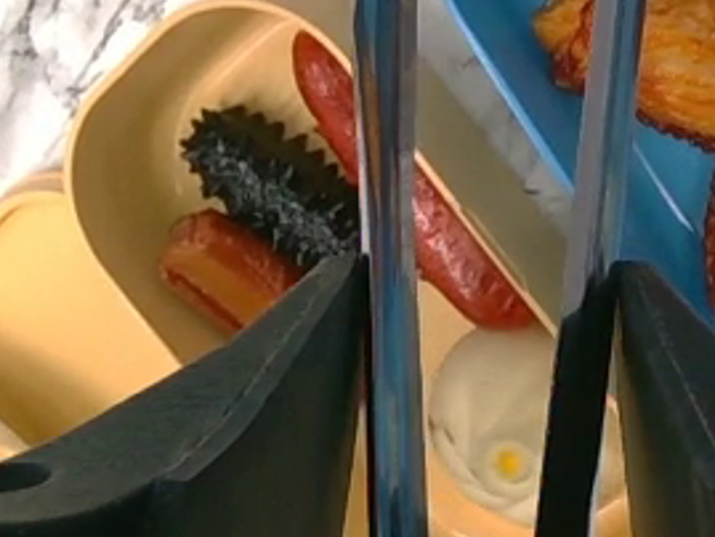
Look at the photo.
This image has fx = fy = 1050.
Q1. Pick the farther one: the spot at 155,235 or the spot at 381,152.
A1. the spot at 155,235

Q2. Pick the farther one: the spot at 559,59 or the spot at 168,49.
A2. the spot at 168,49

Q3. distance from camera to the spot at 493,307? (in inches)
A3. 10 inches

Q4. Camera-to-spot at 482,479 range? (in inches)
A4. 11 inches

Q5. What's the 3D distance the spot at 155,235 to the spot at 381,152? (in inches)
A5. 7 inches

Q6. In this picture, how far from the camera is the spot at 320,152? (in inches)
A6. 12 inches

